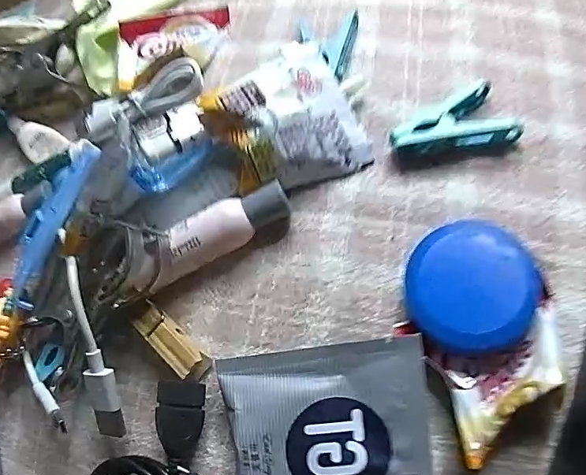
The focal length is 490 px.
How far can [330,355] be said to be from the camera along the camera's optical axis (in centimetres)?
16.1

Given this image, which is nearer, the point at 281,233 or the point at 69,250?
the point at 69,250

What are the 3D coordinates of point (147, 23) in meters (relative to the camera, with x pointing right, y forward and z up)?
(-0.080, 0.249, 0.127)

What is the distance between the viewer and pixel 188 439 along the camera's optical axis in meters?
0.16

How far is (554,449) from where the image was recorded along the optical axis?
13.6 cm

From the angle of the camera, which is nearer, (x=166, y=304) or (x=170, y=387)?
(x=170, y=387)

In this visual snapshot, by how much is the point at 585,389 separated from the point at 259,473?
11.7 centimetres

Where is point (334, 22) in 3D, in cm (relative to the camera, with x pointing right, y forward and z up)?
(2.1, 23.4, 11.4)

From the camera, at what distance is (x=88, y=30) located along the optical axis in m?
0.25

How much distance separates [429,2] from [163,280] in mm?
191

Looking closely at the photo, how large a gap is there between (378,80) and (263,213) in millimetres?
85

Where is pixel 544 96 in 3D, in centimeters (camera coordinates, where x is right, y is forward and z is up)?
(11.0, 19.0, 7.0)

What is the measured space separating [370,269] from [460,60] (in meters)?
0.11

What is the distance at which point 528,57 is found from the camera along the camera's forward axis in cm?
20.1

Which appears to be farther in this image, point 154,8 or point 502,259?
point 154,8

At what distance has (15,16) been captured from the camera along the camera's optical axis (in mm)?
348

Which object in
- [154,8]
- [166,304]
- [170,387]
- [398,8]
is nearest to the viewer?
[170,387]

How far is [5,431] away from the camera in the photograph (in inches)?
7.50

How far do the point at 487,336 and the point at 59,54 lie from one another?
0.27m

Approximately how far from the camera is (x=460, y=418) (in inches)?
5.63

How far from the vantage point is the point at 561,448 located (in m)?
0.13

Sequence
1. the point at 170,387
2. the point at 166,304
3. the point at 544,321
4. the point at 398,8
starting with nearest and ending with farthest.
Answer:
1. the point at 544,321
2. the point at 170,387
3. the point at 166,304
4. the point at 398,8

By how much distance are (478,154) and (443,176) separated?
0.02m
